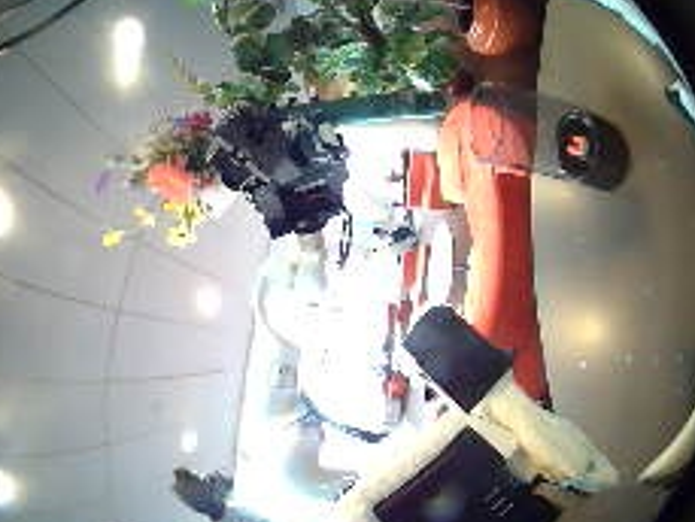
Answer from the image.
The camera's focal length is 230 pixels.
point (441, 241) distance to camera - 88 inches
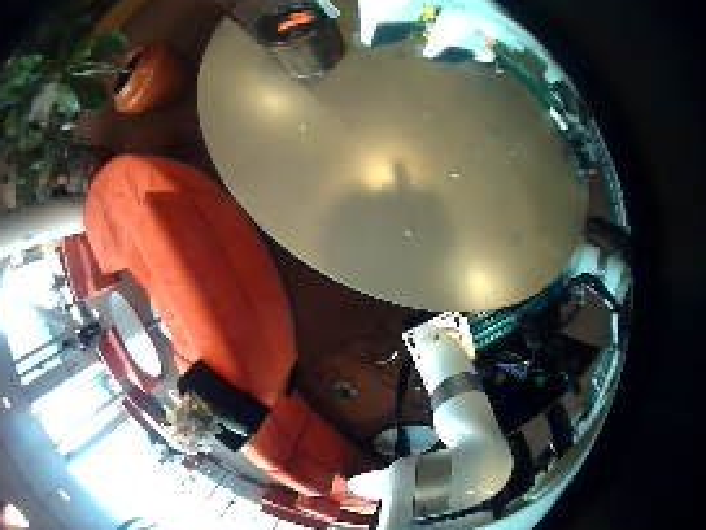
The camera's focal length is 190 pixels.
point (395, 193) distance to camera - 11 inches
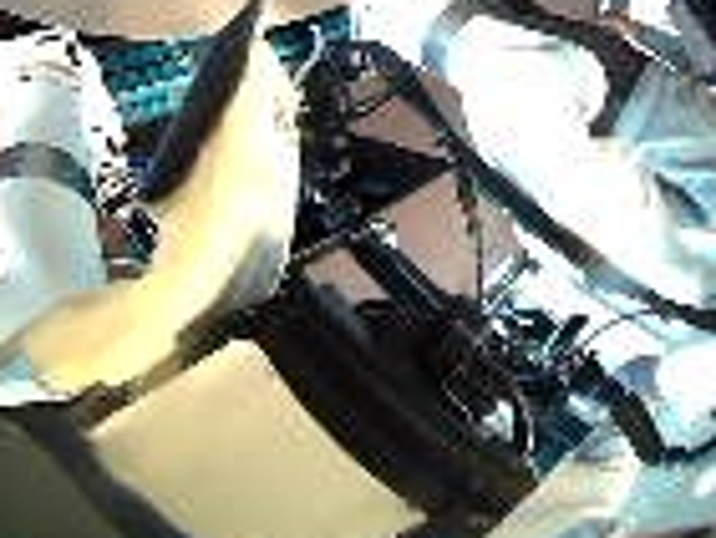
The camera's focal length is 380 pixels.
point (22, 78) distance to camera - 11 inches
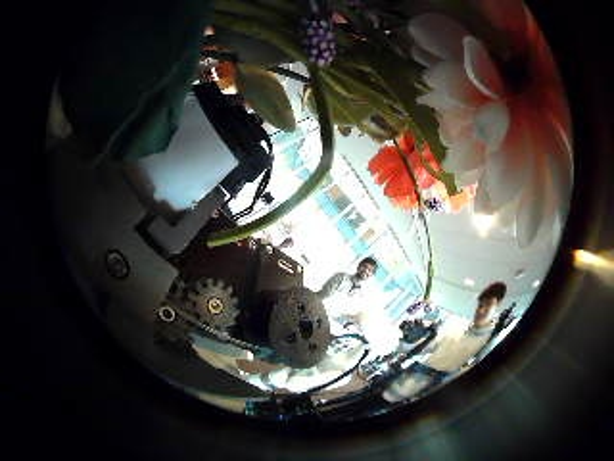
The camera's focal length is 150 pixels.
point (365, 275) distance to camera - 41 inches
